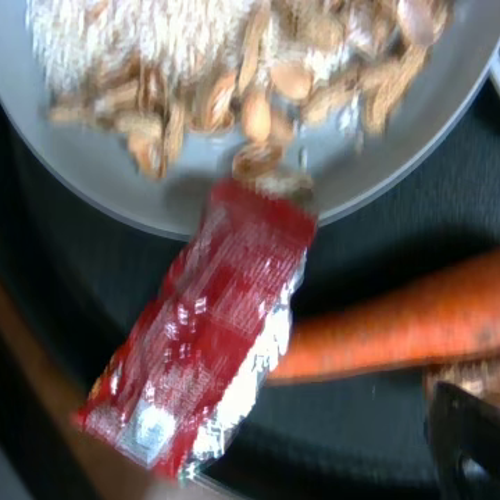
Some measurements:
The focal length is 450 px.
In this photo, which way should my eyes move to go from the carrot to the red wrapper, left or right?
=> Left
Suppose someone pokes the carrot so it slides right in the picture; does it go away from the centre or toward the centre of the frame?
=> Away from the centre
